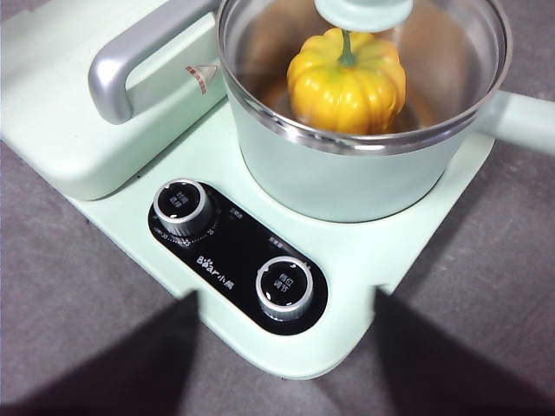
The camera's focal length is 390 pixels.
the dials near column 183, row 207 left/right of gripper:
Left.
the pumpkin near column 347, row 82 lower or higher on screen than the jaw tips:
Higher.
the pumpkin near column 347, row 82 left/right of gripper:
Right.
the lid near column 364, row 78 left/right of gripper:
Right.
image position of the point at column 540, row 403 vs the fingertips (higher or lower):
Lower.
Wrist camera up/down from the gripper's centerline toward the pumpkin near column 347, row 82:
Up.
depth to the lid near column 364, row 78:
0.251 meters.
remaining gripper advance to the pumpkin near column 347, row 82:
0.157 meters.
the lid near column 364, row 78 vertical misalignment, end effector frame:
Up by 0.058 meters.
